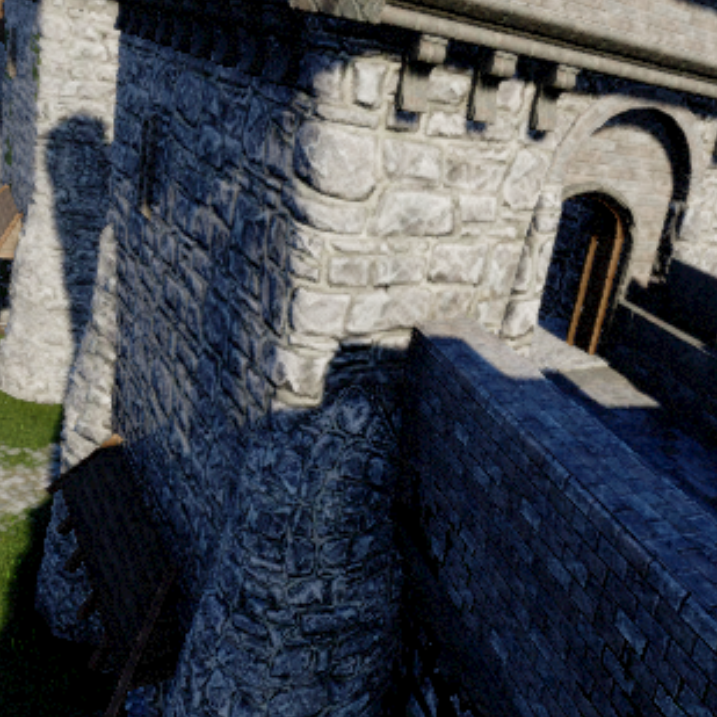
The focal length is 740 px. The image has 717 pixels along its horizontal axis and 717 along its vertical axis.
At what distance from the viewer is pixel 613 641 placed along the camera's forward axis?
19.3ft

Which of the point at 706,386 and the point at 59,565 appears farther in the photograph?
the point at 59,565

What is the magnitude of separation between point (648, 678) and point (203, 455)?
7806 millimetres

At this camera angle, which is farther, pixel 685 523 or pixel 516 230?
pixel 516 230

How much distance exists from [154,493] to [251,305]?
19.2 ft

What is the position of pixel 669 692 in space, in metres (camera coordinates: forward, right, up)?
(5.31, 2.23, -2.34)

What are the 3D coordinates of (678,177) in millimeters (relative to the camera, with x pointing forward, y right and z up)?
(11020, 5136, 2899)

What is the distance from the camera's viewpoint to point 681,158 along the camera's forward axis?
10791 millimetres

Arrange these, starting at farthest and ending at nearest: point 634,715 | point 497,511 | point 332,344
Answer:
point 332,344 → point 497,511 → point 634,715

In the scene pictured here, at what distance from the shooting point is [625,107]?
31.2 feet

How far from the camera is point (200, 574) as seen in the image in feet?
40.2

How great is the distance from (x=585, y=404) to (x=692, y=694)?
18.0 ft

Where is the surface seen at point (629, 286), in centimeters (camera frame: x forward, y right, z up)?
(1168, 450, 120)

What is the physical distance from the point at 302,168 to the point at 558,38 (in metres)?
3.37

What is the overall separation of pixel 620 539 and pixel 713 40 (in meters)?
7.34

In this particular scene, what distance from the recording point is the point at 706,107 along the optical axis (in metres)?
10.4

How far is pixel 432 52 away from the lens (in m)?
7.56

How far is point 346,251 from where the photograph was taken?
28.1 feet

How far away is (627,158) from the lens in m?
10.5

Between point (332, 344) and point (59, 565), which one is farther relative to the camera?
point (59, 565)

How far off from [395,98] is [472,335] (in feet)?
10.0

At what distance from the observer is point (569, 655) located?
6434mm

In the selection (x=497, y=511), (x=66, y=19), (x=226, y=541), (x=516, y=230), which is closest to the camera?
(x=497, y=511)
